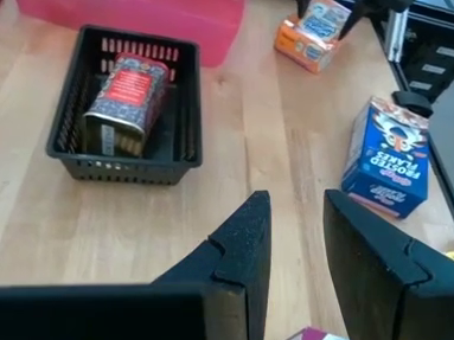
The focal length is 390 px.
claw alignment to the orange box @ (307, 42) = Right 0.05 meters and up 0.00 meters.
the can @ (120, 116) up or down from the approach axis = Down.
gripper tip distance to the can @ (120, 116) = 0.21 meters.
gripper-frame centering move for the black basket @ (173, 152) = Left 0.09 meters and down 0.08 meters.
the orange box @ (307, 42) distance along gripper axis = 0.39 meters.
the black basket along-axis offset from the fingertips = 0.23 meters.
